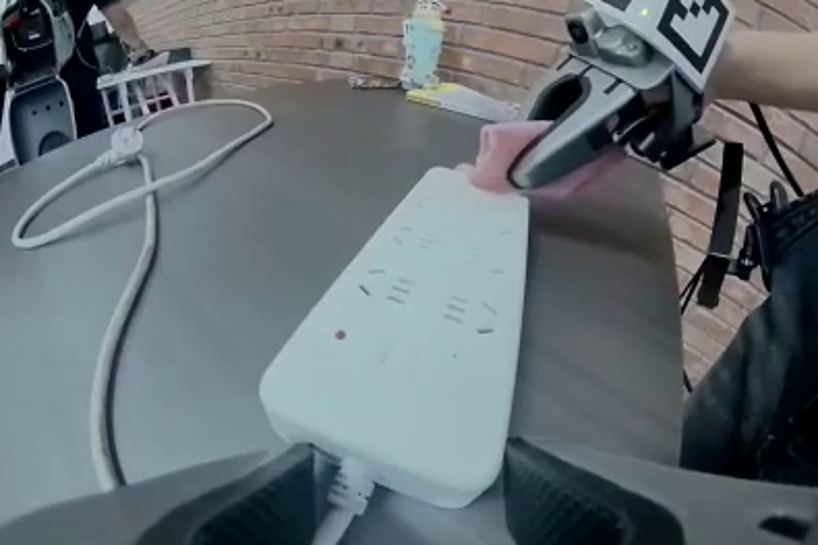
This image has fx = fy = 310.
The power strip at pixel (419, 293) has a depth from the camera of 13.9 cm.
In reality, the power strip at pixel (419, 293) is 8.3 cm wide.
